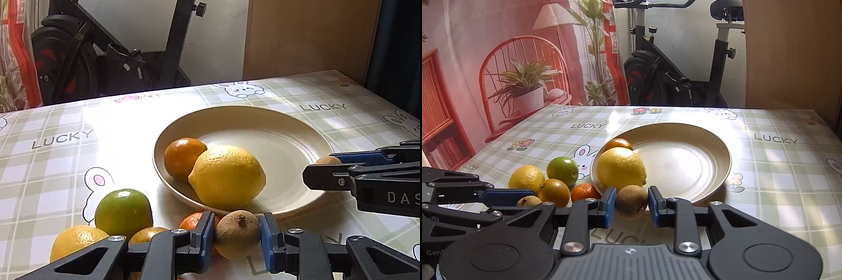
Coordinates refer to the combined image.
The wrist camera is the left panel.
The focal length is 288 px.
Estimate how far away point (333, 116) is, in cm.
43.7
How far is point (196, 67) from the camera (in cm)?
139.5
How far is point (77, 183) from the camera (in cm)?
27.0
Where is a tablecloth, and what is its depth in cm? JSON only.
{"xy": [11, 160], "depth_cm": 28.7}
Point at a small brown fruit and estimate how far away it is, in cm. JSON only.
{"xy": [237, 234], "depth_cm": 13.1}
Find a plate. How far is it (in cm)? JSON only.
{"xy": [280, 137], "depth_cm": 35.3}
